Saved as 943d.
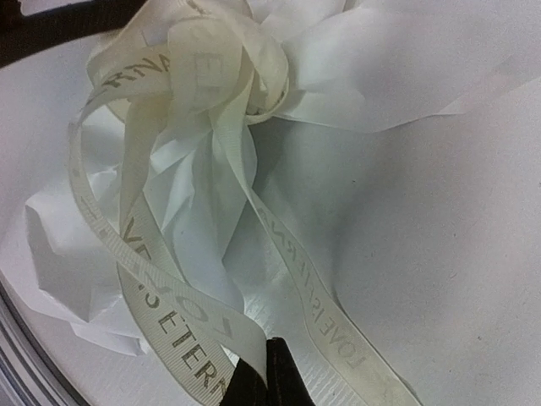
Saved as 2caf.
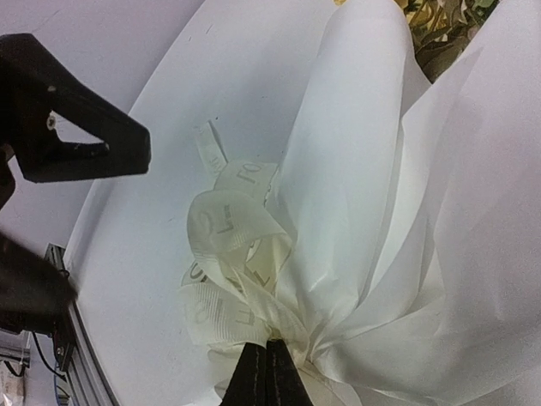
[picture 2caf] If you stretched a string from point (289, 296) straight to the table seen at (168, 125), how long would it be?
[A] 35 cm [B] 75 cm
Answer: A
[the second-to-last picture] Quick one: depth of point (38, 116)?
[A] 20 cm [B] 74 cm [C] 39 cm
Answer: A
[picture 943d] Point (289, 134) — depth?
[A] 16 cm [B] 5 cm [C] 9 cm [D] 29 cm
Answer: A
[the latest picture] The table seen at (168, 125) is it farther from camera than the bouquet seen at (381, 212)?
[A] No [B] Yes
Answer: B
